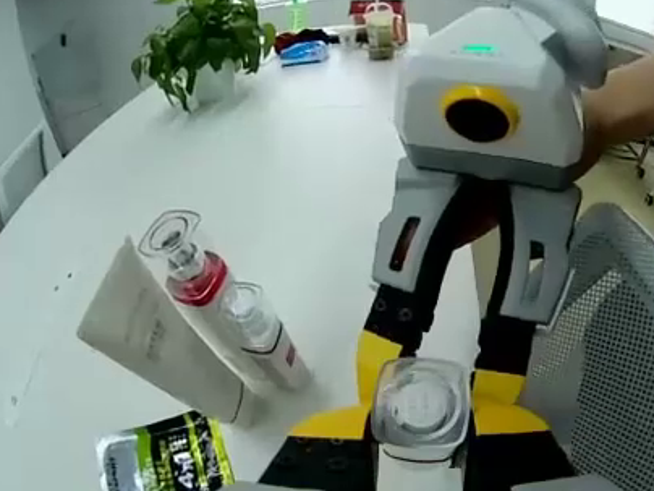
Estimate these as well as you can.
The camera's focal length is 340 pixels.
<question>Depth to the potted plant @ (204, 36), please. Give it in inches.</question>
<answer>about 26.5 in</answer>
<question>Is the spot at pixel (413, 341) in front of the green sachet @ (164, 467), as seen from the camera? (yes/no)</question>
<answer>yes</answer>
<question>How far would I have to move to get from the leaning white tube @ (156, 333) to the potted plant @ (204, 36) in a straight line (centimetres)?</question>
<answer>about 76.6 cm</answer>
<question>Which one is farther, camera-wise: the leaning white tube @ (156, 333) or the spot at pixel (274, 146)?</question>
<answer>the spot at pixel (274, 146)</answer>
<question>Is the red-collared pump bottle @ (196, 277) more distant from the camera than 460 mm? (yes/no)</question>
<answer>no</answer>
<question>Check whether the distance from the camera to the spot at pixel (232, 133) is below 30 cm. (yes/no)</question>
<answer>no</answer>
